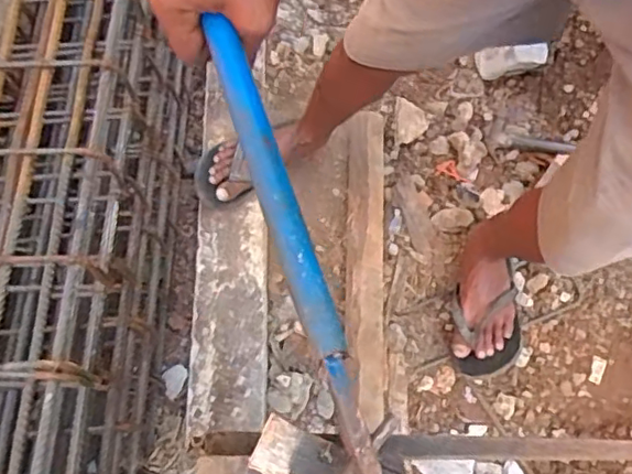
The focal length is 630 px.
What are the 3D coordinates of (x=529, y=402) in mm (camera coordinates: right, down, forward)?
(375, 292, 1110)

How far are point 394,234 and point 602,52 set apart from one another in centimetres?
60.3

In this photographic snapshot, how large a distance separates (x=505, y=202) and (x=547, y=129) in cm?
19.0

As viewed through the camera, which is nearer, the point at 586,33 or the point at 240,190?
the point at 240,190

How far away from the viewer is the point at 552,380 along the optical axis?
3.675 feet

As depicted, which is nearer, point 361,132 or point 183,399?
point 183,399

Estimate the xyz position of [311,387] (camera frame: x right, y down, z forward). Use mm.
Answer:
(-9, 276, 1156)

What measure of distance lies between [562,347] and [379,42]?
69.5 centimetres

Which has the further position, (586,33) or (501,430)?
(586,33)

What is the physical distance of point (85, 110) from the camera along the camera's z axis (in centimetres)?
90.7

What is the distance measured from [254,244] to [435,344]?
15.12 inches

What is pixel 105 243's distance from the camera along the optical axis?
0.80m

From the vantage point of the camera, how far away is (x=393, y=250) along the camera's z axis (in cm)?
121.9

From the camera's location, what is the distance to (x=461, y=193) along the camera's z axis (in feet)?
4.18

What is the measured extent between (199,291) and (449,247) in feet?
1.61

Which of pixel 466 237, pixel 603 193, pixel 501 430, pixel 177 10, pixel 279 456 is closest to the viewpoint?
pixel 279 456

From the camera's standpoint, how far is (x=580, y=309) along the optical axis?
3.789ft

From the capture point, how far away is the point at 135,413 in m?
0.94

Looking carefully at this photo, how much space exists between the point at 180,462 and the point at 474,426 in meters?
0.50

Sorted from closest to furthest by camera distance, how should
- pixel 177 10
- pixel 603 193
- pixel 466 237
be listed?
pixel 177 10 < pixel 603 193 < pixel 466 237

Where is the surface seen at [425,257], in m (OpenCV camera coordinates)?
(0.213, 0.040, 1.229)

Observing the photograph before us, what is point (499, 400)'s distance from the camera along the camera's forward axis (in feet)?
3.65

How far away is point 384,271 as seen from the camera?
120.1cm
